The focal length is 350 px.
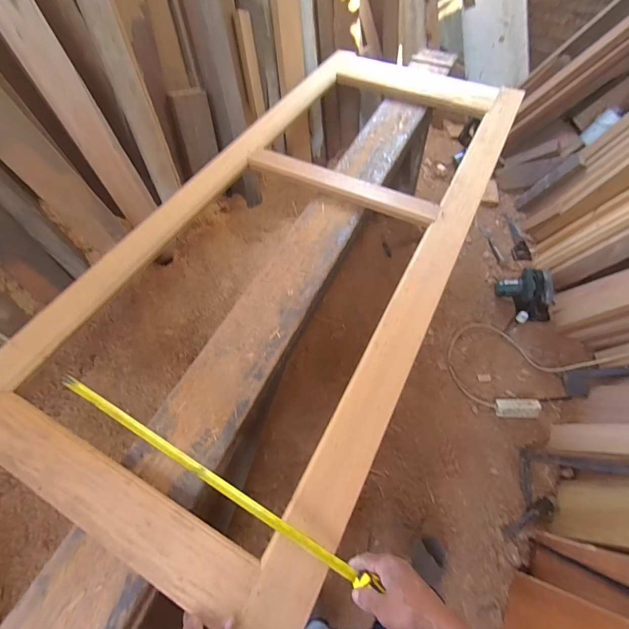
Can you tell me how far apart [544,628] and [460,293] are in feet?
3.863

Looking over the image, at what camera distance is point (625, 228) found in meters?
1.352

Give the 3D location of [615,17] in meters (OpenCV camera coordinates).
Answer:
(1.377, -1.359, 1.597)

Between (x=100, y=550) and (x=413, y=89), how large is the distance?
5.855 ft

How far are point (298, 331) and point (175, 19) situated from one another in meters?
1.078

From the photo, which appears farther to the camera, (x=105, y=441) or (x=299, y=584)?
(x=105, y=441)

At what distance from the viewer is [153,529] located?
59.9cm

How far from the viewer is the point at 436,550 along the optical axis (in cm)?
114.9

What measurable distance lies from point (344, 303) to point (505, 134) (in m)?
0.934

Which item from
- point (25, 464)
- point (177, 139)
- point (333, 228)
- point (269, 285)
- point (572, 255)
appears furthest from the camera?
point (572, 255)

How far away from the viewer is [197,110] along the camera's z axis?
120.3 centimetres

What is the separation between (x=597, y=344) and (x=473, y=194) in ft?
3.313

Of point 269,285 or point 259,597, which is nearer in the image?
point 259,597

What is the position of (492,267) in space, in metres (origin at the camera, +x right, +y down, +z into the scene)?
(0.907, -0.239, 1.778)

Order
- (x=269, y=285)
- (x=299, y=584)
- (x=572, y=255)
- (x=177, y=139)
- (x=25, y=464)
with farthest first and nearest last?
(x=572, y=255) > (x=177, y=139) > (x=269, y=285) > (x=25, y=464) > (x=299, y=584)

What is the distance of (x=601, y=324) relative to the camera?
1.441m

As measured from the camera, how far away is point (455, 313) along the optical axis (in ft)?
5.281

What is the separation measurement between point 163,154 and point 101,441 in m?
0.948

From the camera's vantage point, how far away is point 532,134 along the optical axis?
1939 mm

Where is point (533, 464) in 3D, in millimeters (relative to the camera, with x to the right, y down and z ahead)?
(815, 559, 1296)

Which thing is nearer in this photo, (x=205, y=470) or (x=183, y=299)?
(x=205, y=470)

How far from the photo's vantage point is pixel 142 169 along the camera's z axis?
1161mm

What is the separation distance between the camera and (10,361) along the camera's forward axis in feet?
2.598
